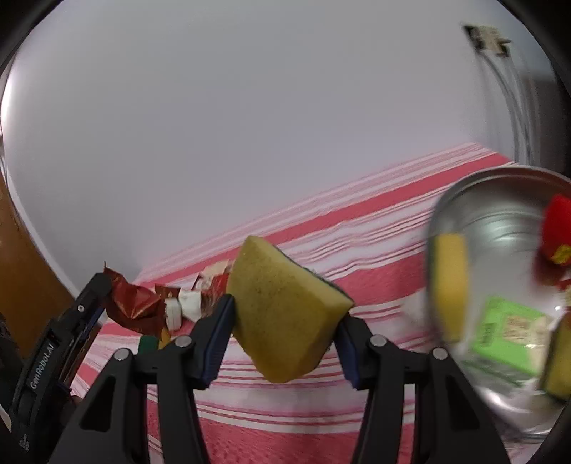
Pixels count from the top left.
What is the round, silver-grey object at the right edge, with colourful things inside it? A metal bowl
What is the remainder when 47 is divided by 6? The remainder is 5, because 6 times 7 is 42.
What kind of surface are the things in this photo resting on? A red and white striped tablecloth
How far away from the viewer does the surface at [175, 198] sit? 53.5cm
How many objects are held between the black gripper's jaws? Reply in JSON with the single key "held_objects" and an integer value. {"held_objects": 1}
